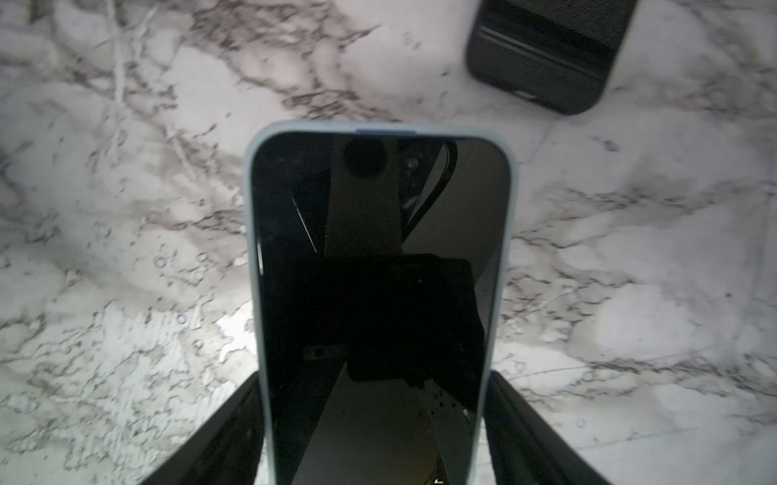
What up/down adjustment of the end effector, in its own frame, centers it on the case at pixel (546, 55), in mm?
up 101 millimeters
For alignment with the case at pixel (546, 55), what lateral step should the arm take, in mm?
right 86 millimeters
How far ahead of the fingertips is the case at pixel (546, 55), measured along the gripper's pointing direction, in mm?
95 millimeters
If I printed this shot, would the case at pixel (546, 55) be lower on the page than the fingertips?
no
